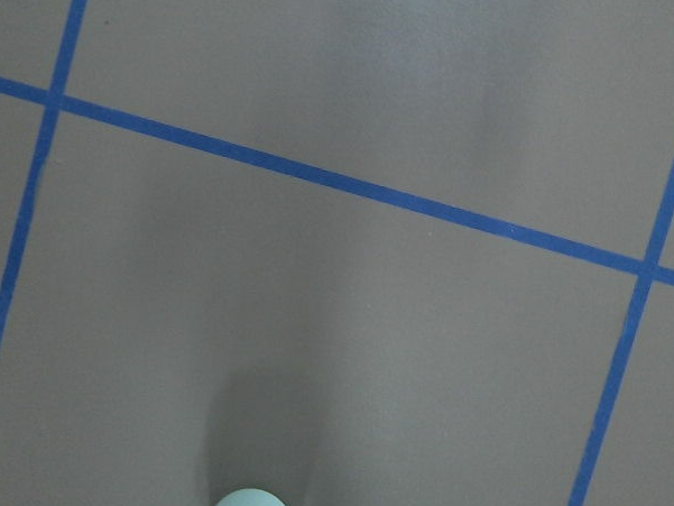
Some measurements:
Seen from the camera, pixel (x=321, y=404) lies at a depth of 0.35 m.
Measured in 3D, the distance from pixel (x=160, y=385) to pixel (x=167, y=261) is 0.08 m.
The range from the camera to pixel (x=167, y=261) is 0.34 m.
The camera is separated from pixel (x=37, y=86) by 0.34 m.
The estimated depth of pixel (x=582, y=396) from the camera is 0.34 m.
